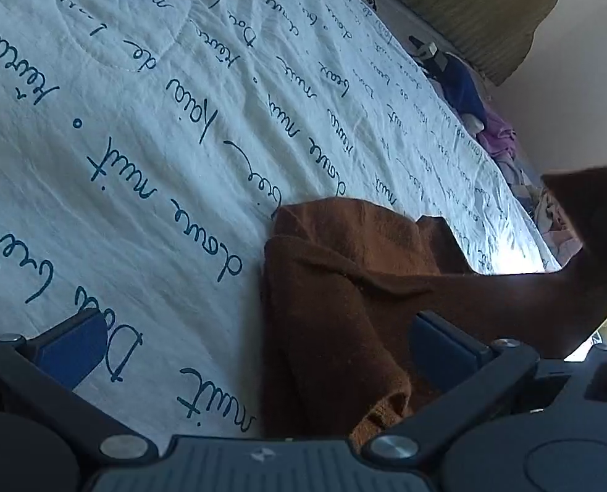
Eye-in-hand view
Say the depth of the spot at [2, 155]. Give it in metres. ~0.151 metres
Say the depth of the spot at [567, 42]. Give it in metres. ~1.967 metres
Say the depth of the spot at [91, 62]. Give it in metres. ~0.195 metres
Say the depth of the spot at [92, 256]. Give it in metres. ~0.171 metres
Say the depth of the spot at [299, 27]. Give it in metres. ~0.399 metres
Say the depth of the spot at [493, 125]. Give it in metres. ~1.167 metres
